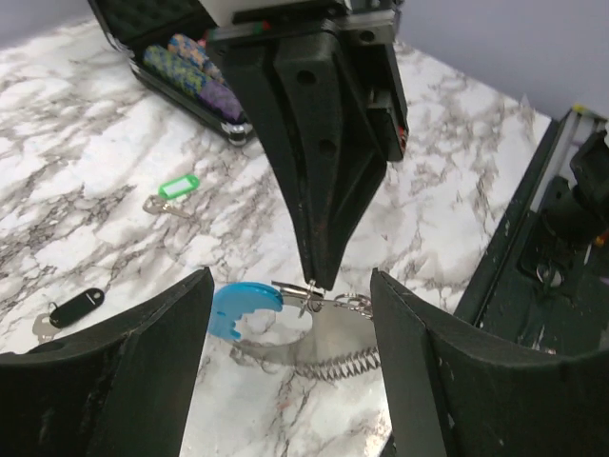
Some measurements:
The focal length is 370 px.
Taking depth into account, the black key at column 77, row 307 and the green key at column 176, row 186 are 17 centimeters apart.
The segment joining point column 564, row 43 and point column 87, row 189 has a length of 74 centimeters.
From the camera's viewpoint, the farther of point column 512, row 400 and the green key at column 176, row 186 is the green key at column 176, row 186.
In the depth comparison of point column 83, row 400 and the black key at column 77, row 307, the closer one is point column 83, row 400.
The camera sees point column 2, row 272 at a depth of 36 centimeters.
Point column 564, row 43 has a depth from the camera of 60 centimeters.
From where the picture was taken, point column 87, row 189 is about 42 centimeters away.
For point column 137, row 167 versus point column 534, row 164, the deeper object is point column 534, row 164.
